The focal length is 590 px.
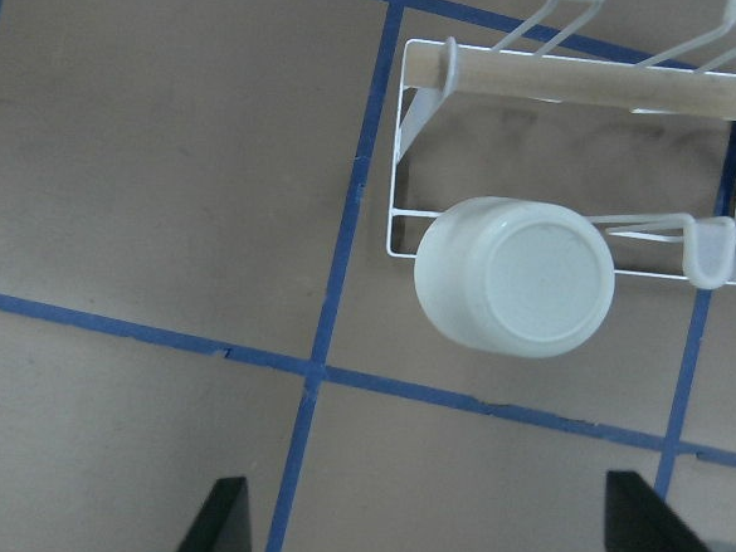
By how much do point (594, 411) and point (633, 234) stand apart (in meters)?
0.116

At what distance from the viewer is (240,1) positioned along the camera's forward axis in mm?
356

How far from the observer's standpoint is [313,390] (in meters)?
0.367

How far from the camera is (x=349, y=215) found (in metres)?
0.363

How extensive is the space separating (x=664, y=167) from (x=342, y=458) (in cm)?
27.4

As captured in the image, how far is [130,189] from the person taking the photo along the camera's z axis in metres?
0.358

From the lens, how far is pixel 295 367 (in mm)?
366

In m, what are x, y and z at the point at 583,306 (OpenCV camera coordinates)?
(0.079, 0.011, 0.214)

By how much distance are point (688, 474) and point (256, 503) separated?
278 millimetres

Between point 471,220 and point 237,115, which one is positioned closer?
point 471,220

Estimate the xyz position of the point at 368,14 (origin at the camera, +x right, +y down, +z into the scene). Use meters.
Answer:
(0.000, -0.160, 0.359)

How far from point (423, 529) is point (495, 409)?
89mm

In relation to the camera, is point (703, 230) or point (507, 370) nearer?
point (703, 230)

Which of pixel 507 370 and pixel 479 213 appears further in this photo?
pixel 507 370

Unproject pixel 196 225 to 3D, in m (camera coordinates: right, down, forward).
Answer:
(-0.105, -0.031, 0.360)

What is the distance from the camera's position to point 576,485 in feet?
1.224

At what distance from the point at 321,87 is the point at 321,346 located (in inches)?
6.29

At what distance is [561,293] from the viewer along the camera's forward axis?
8.40 inches

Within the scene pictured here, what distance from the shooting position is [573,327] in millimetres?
213

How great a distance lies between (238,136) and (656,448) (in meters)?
0.330

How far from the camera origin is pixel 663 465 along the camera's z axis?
0.374 metres
